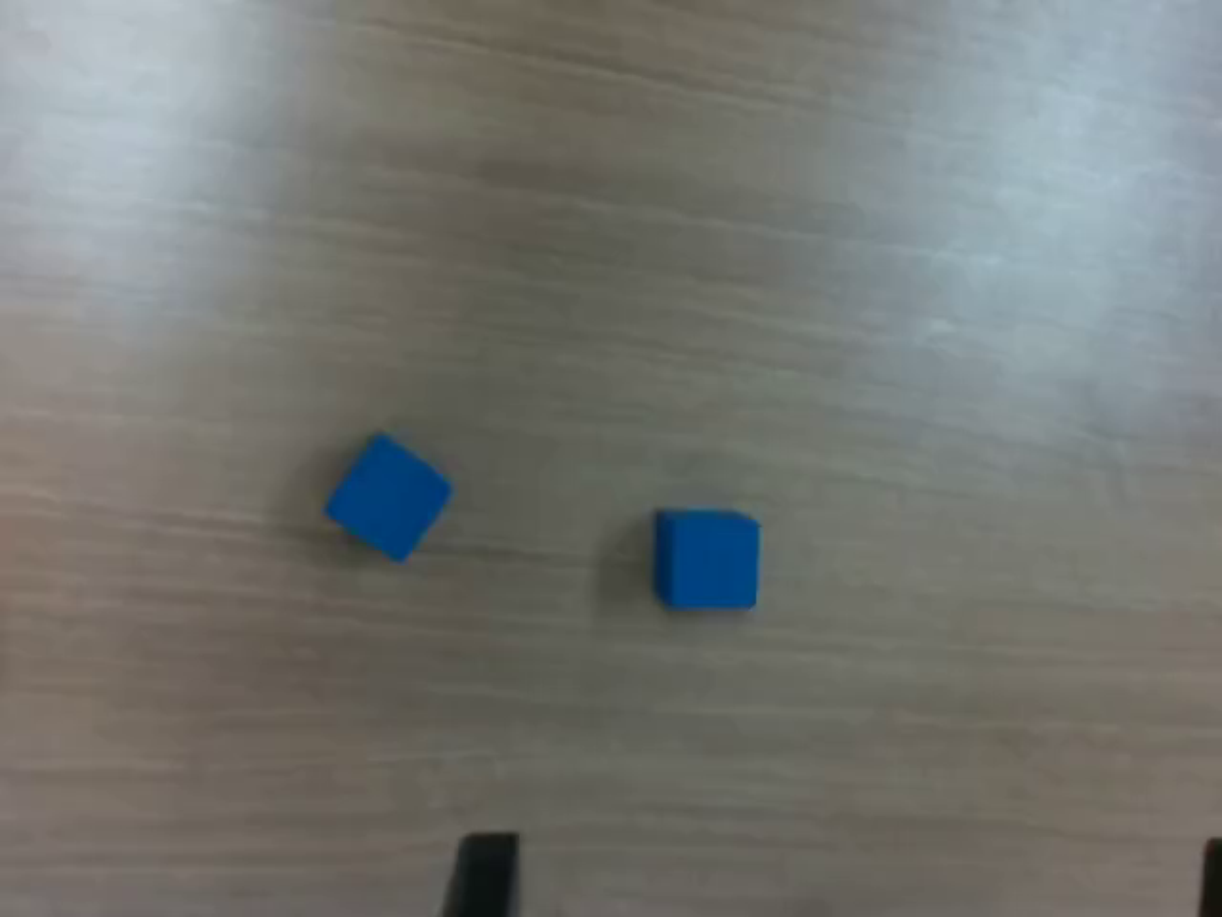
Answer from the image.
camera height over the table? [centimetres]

It's 34.2 centimeters up.

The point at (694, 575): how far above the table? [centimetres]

It's 2.7 centimeters up.

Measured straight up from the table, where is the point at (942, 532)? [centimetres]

Its height is 0.0 centimeters.

